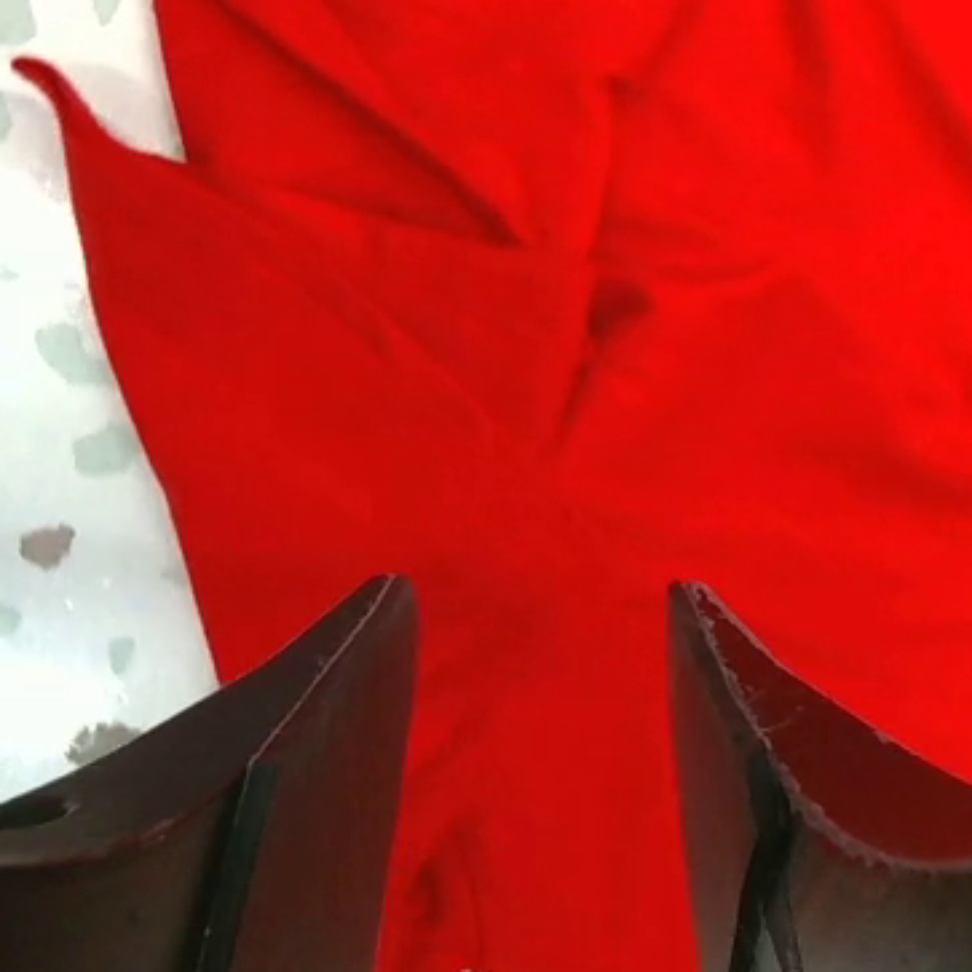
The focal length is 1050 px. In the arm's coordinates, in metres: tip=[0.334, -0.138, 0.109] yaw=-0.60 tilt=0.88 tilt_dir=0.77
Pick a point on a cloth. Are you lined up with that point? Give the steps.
Cloth: pixel (860, 207)
Where the gripper would land if it went straight down: (457, 547)
Gap right in the image ≈ 0.105 m
Gap up in the image ≈ 0.085 m
Image right, in the arm's axes = (cos(yaw), sin(yaw)) = (cos(-0.60), sin(-0.60)) = (0.825, -0.565)
Image up, in the arm's axes = (-sin(yaw), cos(yaw)) = (0.565, 0.825)
Move = gap right · image right + gap up · image up = 0.105 · (0.825, -0.565) + 0.085 · (0.565, 0.825) = (0.135, 0.011) m
Goal = tip + move = (0.334, -0.138) + (0.135, 0.011) = (0.469, -0.127) m
Distance to move = √(0.135² + 0.011²) = 0.135 m
Lined up (within 0.02 m)? 0.135 ≥ 0.02, so no
